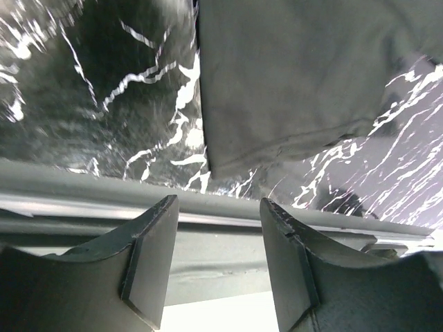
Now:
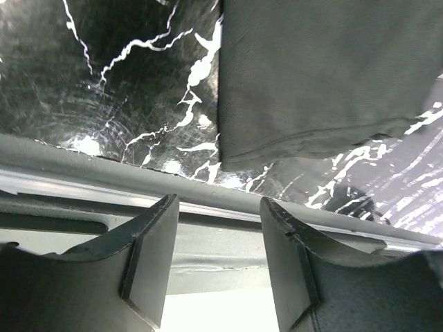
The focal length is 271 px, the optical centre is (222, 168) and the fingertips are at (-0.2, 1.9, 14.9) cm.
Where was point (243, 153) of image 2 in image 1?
[229, 162]
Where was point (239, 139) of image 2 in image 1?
[225, 149]
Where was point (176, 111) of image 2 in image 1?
[167, 130]
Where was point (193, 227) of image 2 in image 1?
[191, 236]
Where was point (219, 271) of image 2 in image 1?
[219, 277]
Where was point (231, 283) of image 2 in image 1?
[231, 289]
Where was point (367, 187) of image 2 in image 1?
[346, 183]
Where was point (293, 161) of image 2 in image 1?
[275, 165]
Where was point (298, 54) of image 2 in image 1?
[266, 73]
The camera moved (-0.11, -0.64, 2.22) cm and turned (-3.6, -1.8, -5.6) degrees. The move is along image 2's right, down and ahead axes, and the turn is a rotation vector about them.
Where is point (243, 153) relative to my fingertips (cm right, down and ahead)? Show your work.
Same point in image 1: (229, 162)
Lens distortion: small
Corrected for the turn = (229, 162) rotated by (3.6, 1.8, 5.6) degrees = (239, 146)
Shift in y = 146 - 153 = -7 px, too small to triangulate
Estimated depth ~ 17.1 cm
Right of the camera = (x - centre x) * depth / focal length = (243 - 222) * 17.1 / 271 = 1.3 cm
Down from the camera = (y - centre y) * depth / focal length = (153 - 168) * 17.1 / 271 = -0.9 cm
From the fingertips = (right, down, depth) - fingertips = (1.3, -0.9, 17.1) - (-0.2, 1.9, 14.9) = (1.5, -2.8, 2.2) cm
Would the fingertips close on that exact spot? no
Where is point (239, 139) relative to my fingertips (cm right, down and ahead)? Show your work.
Same point in image 1: (225, 149)
Lens distortion: small
Corrected for the turn = (225, 149) rotated by (3.6, 1.8, 5.6) degrees = (236, 133)
Shift in y = 133 - 139 = -6 px, too small to triangulate
Estimated depth ~ 16.0 cm
Right of the camera = (x - centre x) * depth / focal length = (239 - 222) * 16.0 / 271 = 1.0 cm
Down from the camera = (y - centre y) * depth / focal length = (139 - 168) * 16.0 / 271 = -1.7 cm
From the fingertips = (right, down, depth) - fingertips = (1.0, -1.7, 16.0) - (-0.2, 1.9, 14.9) = (1.2, -3.6, 1.1) cm
Would the fingertips close on that exact spot? no
